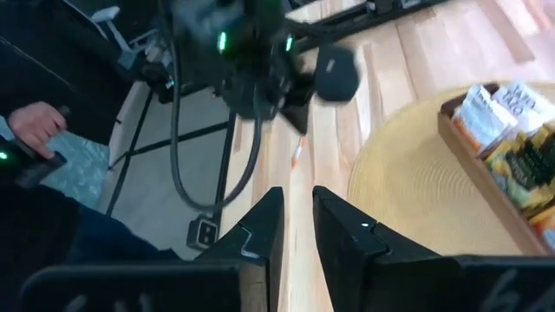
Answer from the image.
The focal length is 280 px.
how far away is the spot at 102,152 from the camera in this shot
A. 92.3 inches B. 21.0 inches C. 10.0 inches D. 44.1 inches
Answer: A.
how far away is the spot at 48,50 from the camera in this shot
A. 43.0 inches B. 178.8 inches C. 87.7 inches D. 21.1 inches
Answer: C.
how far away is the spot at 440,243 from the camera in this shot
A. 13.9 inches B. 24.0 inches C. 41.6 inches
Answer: A.
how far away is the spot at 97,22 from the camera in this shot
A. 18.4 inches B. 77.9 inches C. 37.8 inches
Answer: B.
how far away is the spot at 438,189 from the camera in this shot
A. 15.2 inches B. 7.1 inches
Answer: A.
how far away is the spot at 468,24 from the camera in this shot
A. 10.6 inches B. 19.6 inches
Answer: B.
